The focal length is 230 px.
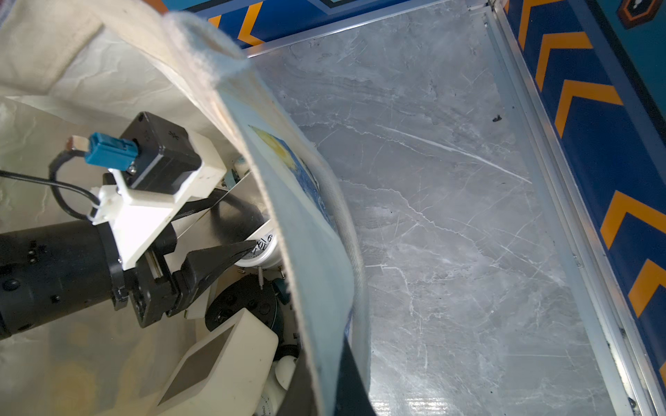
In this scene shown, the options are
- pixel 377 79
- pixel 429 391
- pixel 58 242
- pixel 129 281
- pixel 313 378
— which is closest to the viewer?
pixel 313 378

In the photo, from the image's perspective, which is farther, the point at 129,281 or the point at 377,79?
the point at 377,79

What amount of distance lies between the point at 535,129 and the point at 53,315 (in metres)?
0.57

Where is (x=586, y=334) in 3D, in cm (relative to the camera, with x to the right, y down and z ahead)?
(31.2, 14.5, 28.0)

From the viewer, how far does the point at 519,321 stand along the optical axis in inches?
11.60

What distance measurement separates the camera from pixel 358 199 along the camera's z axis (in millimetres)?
366

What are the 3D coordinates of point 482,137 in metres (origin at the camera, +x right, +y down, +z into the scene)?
(0.235, -0.097, 0.354)

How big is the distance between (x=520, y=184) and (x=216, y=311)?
440 mm

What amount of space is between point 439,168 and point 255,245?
0.929 feet

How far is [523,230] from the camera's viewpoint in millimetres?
316

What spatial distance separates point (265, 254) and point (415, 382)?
9.70 inches

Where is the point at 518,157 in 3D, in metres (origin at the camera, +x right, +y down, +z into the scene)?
(0.279, -0.065, 0.339)

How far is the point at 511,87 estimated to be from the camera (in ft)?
1.24

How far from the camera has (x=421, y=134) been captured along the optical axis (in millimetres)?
371

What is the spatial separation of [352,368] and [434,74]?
44.1 cm

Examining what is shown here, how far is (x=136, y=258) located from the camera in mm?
168

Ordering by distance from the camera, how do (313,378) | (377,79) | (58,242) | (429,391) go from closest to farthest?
(313,378), (58,242), (429,391), (377,79)

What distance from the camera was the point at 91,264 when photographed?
154 mm

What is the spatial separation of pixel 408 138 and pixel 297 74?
0.24 meters

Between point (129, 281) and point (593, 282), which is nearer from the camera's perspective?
point (129, 281)

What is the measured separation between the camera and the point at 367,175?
372 millimetres

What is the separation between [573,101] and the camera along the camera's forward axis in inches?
13.62

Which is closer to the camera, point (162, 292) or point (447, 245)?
point (162, 292)
